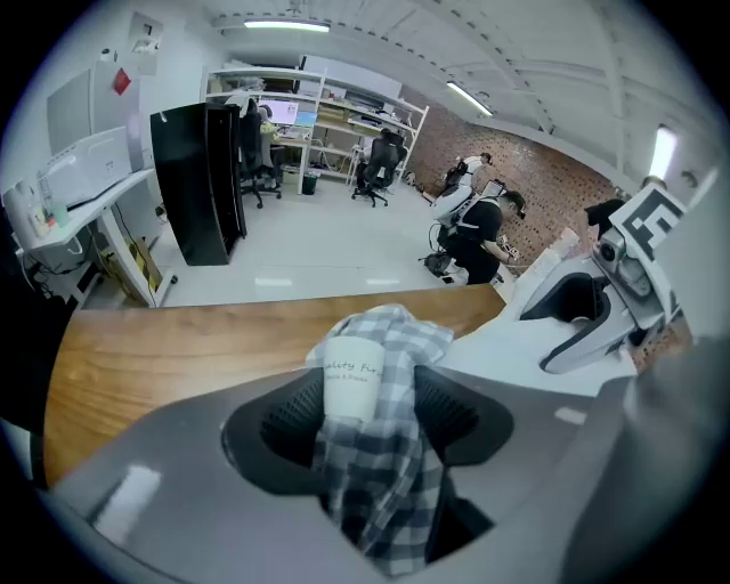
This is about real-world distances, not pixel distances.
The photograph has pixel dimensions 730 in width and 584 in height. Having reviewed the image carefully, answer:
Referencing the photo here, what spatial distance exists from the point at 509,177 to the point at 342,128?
11.570 ft

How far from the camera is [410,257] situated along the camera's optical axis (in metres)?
1.818

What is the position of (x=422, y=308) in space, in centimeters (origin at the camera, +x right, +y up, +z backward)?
(9.5, -4.1, -30.1)

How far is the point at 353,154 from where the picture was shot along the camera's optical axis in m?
2.547

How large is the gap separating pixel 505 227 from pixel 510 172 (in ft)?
4.334

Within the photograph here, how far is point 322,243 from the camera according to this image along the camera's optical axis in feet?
4.987

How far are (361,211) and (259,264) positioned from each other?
1.566 m

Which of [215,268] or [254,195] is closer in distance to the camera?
[215,268]

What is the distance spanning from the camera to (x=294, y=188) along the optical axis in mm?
2193

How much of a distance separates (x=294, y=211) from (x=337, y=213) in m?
0.506

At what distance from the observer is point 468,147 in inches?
137.94

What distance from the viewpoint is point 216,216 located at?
771mm

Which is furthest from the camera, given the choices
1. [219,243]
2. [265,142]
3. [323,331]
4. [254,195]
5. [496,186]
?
[496,186]

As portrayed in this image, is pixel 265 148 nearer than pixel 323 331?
No

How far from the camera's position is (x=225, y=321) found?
0.183 metres

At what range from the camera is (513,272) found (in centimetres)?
276.4

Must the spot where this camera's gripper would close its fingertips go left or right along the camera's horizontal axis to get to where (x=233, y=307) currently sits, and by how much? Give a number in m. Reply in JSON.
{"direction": "left", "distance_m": 0.195}

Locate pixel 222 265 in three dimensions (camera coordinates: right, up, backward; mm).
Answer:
(-1066, 151, -1023)

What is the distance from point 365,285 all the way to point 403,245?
2.913 ft

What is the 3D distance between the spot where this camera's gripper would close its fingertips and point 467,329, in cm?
25.4

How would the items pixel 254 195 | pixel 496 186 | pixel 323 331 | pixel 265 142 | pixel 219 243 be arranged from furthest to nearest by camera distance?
1. pixel 496 186
2. pixel 254 195
3. pixel 265 142
4. pixel 219 243
5. pixel 323 331

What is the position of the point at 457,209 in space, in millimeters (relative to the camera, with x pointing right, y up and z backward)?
(772, 674, -1345)

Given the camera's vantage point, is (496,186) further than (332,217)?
Yes

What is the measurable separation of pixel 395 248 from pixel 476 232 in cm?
84.3

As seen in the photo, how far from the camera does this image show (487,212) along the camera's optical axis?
1.156m

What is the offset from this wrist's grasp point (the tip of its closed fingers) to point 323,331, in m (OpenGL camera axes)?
(-0.070, -0.007, -0.112)
